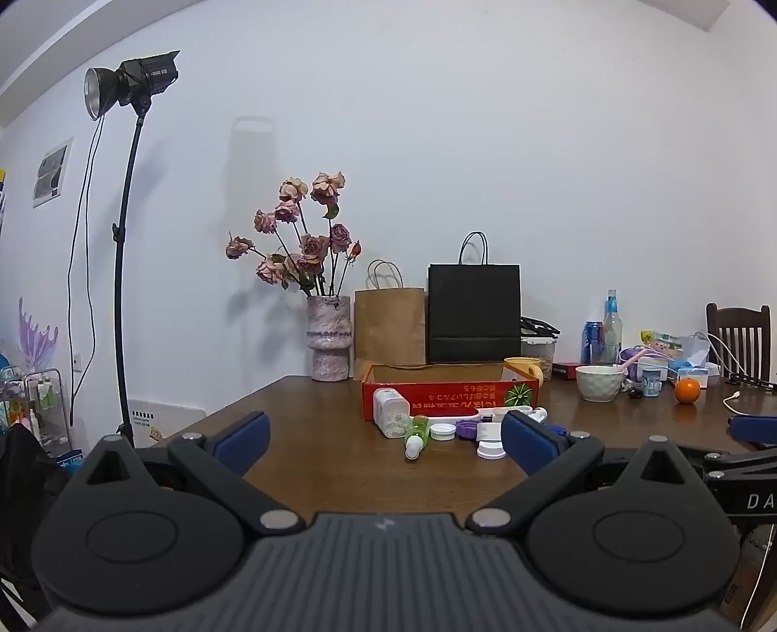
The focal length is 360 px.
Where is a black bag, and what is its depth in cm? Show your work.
Pixel: (473, 319)
Edge pixels: (428, 298), (519, 296)
Apparent size = sqrt((519 - 428)**2 + (298 - 296)**2) = 91 px
Real size ~ 25.4 cm
Distance from the camera = focal length * real size / apparent size = 360 * 25.4 / 91 = 100.5 cm
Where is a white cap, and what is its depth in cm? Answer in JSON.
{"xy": [413, 444], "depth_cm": 46.7}
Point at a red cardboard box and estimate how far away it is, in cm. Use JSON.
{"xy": [435, 389], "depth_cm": 63.4}
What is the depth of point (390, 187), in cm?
108.6
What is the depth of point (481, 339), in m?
0.96
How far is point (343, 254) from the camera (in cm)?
110.5
